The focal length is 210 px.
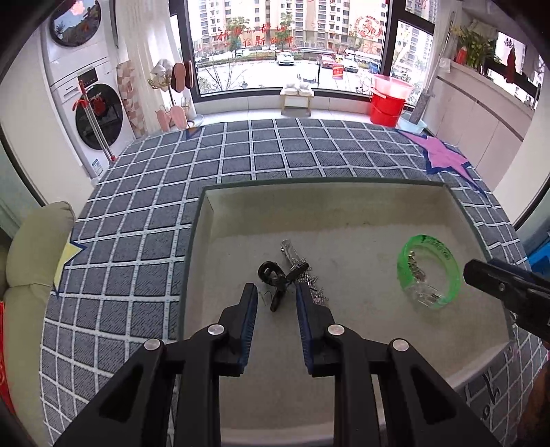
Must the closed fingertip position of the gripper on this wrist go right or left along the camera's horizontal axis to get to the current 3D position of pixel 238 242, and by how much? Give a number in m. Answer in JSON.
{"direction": "left", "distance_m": 0.035}

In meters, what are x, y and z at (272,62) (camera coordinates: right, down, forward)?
(-0.038, -1.479, 1.377)

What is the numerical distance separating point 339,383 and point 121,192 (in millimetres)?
333

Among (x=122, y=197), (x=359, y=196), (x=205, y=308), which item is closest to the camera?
(x=205, y=308)

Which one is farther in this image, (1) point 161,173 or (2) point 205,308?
(1) point 161,173

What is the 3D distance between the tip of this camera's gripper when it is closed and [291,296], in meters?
0.035

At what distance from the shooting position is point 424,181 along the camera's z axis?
0.666 ft

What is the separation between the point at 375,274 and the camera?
0.556ft

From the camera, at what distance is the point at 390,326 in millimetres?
143

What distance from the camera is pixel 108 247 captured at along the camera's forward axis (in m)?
0.192

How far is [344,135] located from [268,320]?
1.011 ft

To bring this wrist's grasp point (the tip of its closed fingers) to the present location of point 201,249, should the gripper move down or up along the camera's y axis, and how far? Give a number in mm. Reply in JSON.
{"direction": "up", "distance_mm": 23}

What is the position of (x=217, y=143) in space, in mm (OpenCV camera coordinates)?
(-94, -144, 302)

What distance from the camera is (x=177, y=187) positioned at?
0.804ft

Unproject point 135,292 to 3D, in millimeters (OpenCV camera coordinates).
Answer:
(-134, 54, 163)

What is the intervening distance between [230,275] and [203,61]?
6.569 feet

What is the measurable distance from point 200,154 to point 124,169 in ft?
0.484

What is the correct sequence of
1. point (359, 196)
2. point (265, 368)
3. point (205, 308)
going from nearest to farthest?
point (265, 368) < point (205, 308) < point (359, 196)

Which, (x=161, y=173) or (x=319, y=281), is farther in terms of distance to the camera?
(x=161, y=173)

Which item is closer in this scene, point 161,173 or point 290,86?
point 161,173

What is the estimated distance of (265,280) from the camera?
148 mm

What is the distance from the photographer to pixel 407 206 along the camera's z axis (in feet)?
0.694

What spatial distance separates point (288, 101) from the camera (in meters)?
1.511

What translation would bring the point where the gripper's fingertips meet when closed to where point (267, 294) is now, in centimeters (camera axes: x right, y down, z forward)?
(-0.8, 1.2, 3.2)

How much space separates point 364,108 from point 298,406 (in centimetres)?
213.9

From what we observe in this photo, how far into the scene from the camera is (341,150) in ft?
0.942

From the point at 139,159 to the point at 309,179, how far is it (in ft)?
0.974
